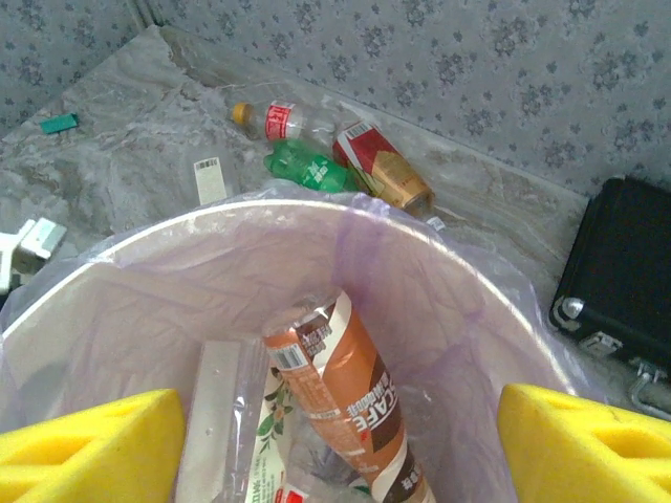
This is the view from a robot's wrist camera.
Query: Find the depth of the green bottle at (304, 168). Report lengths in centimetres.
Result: about 51.9 cm
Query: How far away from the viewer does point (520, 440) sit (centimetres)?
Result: about 8.3 cm
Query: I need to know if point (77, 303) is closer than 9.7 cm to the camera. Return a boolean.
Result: false
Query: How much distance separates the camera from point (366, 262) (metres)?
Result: about 0.234 m
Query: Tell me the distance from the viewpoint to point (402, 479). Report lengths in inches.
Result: about 9.8 in
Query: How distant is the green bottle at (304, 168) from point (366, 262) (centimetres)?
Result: about 31.2 cm
